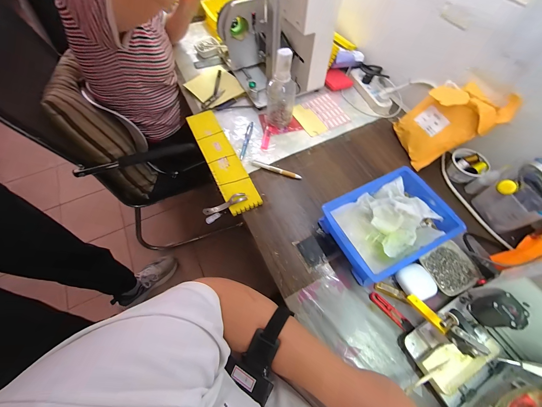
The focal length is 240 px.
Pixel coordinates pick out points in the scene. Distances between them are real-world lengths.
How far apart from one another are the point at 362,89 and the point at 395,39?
0.506ft

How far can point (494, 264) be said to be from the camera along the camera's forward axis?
0.460m

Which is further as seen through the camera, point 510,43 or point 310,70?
point 310,70

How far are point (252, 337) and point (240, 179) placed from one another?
0.378 meters

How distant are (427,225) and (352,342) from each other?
0.975 ft

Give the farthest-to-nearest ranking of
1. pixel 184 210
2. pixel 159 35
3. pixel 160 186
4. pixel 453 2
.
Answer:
pixel 184 210, pixel 160 186, pixel 159 35, pixel 453 2

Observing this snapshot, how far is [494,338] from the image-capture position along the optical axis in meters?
0.416

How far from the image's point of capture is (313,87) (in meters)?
0.754

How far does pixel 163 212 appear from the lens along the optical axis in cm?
135.8

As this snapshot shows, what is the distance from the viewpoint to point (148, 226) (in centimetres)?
133.1

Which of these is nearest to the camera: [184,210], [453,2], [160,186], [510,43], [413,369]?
[413,369]

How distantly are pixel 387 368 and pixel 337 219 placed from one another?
286 millimetres

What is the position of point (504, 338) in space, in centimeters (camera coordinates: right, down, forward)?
(42.0, 24.3, 42.7)

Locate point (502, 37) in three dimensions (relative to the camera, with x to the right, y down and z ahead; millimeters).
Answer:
(481, -345, 492)

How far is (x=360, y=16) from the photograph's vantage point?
2.447 feet

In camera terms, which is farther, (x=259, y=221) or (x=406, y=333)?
(x=259, y=221)

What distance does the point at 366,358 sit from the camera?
43.1 centimetres

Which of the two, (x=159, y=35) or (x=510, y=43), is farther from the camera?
(x=159, y=35)

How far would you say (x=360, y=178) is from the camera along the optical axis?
614mm

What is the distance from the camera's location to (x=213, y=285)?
344 millimetres

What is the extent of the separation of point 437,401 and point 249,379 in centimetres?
33.6

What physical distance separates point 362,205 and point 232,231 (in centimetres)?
86.8

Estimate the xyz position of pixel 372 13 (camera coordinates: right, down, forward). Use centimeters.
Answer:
(31.0, -57.8, 72.0)
